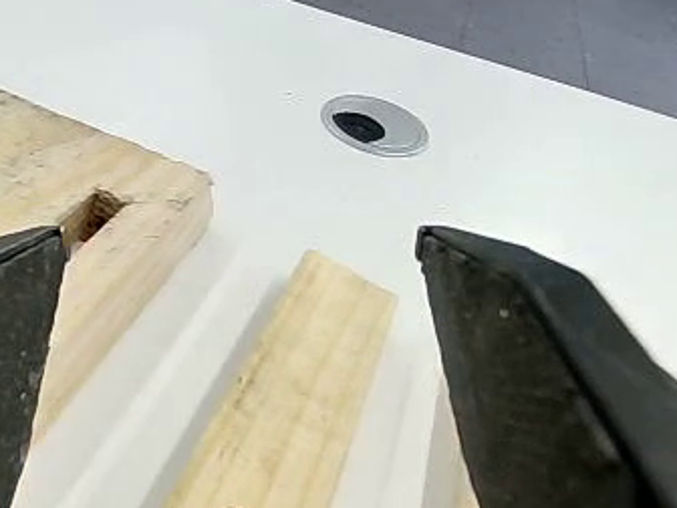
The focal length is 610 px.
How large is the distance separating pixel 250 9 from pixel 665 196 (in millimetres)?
272

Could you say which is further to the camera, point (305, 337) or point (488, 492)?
point (305, 337)

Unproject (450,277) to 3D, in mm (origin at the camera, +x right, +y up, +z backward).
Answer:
(16, -3, -96)

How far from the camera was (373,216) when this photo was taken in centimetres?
27.7

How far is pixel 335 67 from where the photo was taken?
1.222 feet

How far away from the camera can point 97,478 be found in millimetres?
163

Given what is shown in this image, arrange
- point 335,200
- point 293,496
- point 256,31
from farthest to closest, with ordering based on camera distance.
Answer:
1. point 256,31
2. point 335,200
3. point 293,496

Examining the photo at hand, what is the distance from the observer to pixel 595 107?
41.2cm

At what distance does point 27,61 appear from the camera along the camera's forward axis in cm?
29.6

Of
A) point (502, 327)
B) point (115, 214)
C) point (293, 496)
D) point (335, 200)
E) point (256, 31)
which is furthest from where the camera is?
point (256, 31)

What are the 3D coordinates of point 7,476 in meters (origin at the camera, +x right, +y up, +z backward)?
(-0.043, -0.029, -0.077)

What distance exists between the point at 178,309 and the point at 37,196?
0.061 meters

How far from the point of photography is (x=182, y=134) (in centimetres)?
28.5

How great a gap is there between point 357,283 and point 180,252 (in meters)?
0.065

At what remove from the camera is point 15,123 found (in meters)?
0.217

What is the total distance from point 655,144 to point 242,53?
0.832ft

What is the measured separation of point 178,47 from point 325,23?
4.59 inches

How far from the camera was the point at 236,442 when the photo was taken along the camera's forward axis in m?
0.159

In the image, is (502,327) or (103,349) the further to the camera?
(103,349)

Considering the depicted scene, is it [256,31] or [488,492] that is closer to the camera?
[488,492]

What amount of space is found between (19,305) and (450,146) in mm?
283

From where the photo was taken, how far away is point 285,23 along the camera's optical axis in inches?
15.73

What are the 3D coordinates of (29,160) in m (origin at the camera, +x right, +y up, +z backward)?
(-0.110, 0.033, -0.204)
